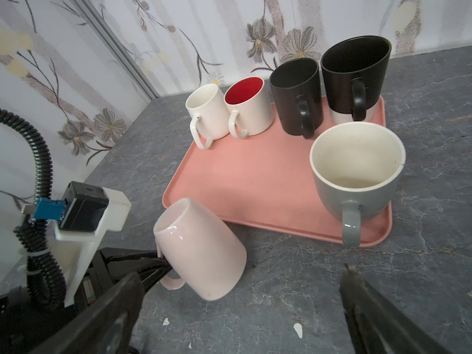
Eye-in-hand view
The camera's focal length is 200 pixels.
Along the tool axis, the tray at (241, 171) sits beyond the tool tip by 27cm.
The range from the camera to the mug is 22cm.
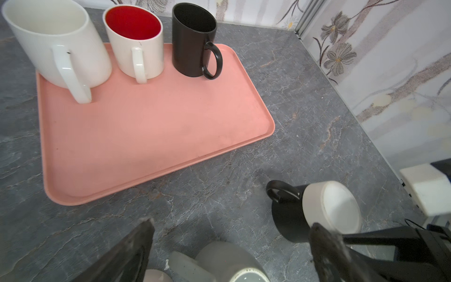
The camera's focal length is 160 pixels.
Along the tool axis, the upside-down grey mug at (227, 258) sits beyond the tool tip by 3cm.
